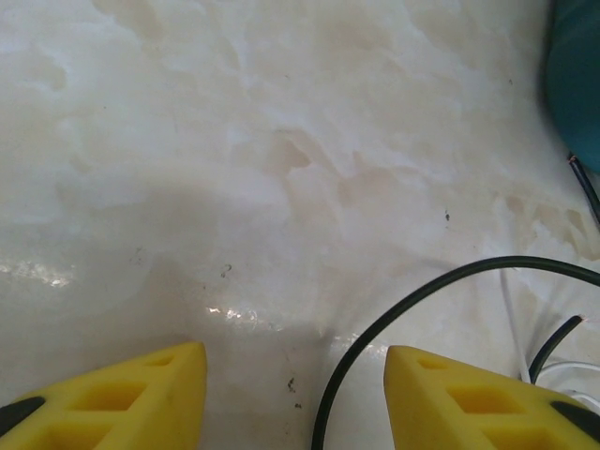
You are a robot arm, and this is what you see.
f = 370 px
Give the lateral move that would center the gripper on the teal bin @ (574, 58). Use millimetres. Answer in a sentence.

Laterally, the teal bin @ (574, 58) lies away from the gripper tips by 109 mm to the right.

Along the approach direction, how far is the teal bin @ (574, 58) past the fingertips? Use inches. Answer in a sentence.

The axial distance from the jaws to the teal bin @ (574, 58) is 3.5 in.

